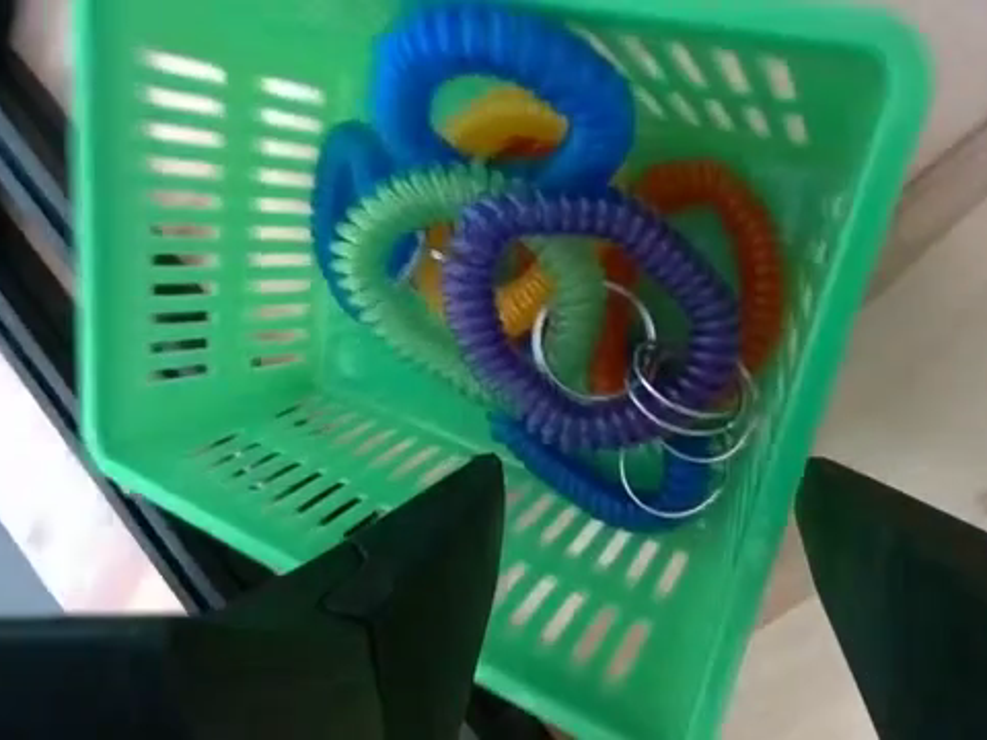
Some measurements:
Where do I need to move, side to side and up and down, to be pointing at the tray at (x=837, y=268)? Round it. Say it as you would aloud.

Two centimetres right and four centimetres up.

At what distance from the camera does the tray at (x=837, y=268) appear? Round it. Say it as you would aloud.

Eight centimetres.

